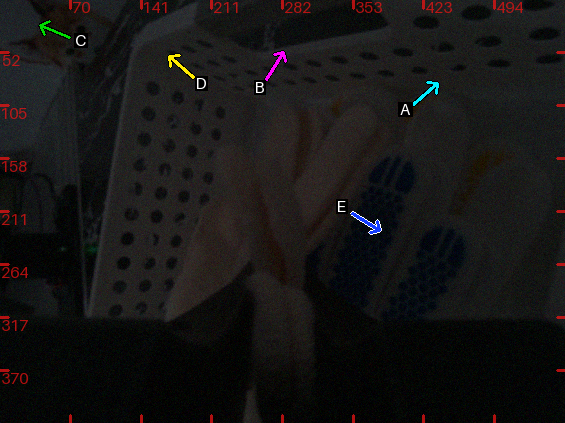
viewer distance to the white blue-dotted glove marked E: 0.140 m
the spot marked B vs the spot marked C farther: The spot marked C
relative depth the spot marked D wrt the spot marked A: 0.049 m
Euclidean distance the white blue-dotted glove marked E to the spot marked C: 0.600 m
